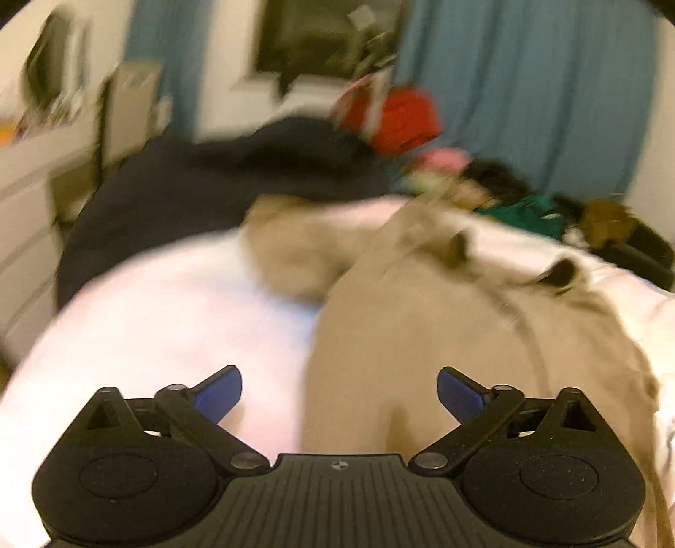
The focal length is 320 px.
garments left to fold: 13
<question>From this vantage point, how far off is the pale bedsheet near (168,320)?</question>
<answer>24.7 centimetres or so.</answer>
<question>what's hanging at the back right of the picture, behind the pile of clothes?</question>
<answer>a curtain</answer>
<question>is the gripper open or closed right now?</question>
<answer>open</answer>
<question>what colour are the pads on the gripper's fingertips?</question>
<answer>blue</answer>
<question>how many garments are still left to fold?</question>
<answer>There are 13 garments left to fold.</answer>
